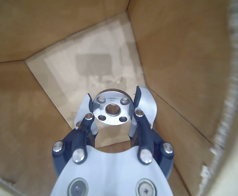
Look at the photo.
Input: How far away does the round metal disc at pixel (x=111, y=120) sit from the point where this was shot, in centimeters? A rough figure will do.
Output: Roughly 12 cm from the viewpoint.
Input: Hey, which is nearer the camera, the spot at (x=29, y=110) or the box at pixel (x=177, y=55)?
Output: It looks like the box at pixel (x=177, y=55) is nearer.
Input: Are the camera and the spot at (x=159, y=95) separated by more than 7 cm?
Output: Yes
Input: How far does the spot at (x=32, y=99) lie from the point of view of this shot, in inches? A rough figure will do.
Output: Close to 6 in.
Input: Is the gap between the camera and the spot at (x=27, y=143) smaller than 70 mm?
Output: No
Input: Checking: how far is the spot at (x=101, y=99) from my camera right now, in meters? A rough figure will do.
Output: Close to 0.12 m.
